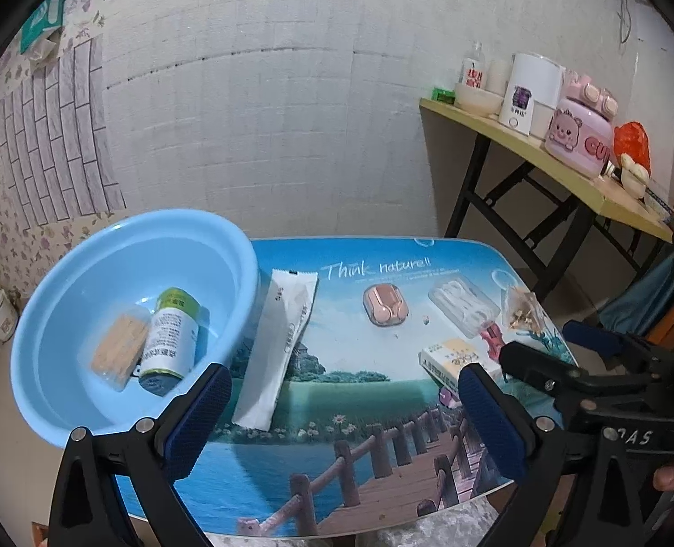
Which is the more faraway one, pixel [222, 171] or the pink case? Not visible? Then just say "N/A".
pixel [222, 171]
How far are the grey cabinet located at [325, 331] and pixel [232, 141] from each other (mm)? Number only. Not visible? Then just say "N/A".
N/A
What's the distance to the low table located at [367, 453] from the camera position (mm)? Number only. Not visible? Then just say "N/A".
182
